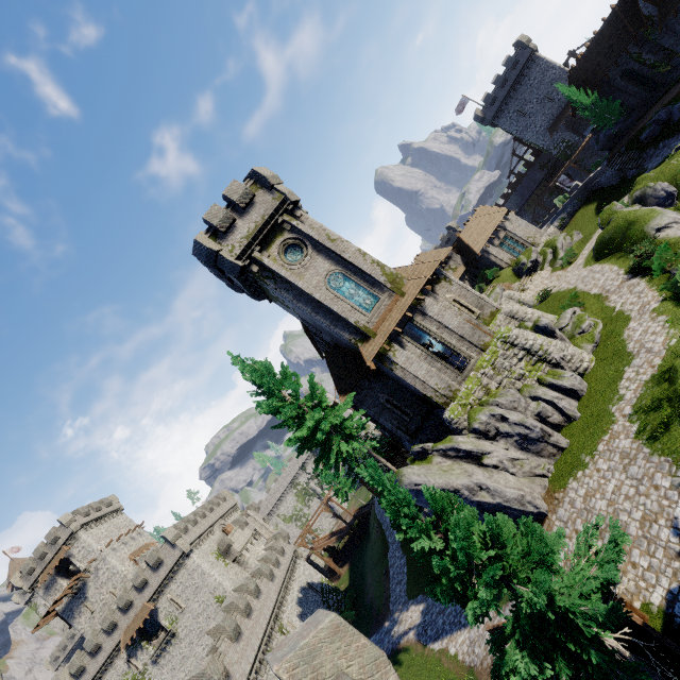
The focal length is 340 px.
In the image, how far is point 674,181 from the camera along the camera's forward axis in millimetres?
25031

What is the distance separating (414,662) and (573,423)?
1923cm

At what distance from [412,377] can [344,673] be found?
16.8 meters

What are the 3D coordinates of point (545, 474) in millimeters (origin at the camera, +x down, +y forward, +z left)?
(6881, 17406, -10525)

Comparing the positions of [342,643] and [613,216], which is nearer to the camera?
[342,643]

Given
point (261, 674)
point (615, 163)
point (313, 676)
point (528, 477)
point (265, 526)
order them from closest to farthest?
point (313, 676) → point (528, 477) → point (261, 674) → point (615, 163) → point (265, 526)

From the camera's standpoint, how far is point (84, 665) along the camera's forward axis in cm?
4234

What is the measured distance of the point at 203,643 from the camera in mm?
43000

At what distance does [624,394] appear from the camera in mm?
16234

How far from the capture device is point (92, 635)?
42969 mm

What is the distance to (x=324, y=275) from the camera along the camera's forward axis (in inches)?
906

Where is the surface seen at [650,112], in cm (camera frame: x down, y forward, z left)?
(-2327, 3472, -3174)

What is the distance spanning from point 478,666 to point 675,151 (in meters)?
39.1

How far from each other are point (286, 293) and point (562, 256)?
27.9 metres

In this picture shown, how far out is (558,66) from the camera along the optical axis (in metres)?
51.4

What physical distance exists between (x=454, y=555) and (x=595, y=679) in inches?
194

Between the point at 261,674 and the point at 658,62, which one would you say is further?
the point at 658,62

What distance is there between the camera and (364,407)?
24.3 metres

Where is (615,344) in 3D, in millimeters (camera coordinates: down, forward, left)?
(268, 19062, -15458)

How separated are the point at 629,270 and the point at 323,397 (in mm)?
21851

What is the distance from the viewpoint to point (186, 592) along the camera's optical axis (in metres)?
44.1

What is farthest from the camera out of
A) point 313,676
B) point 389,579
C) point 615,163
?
point 615,163
